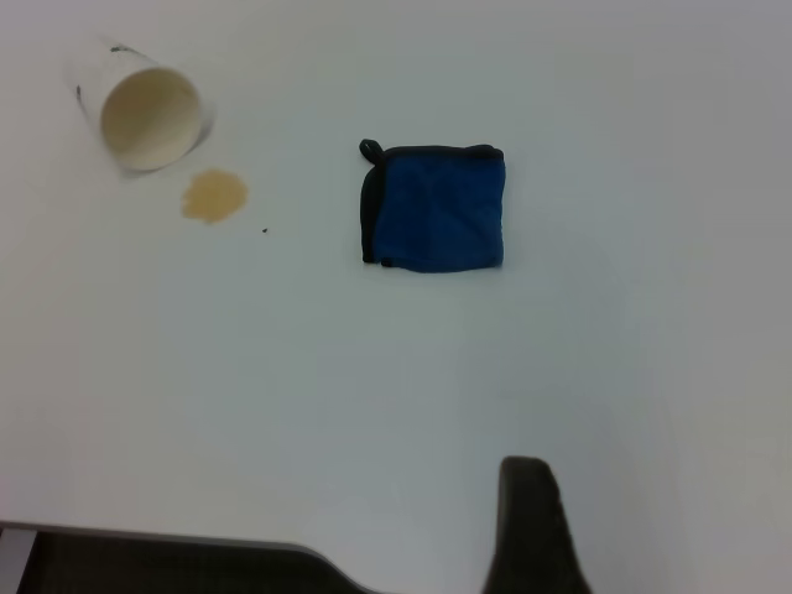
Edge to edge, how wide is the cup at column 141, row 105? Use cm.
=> about 7.9 centimeters
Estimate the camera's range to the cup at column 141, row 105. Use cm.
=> about 61.1 centimeters
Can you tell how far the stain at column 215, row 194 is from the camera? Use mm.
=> about 609 millimeters
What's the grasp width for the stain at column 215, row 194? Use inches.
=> about 2.0 inches
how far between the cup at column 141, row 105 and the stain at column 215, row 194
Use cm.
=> about 9.3 centimeters
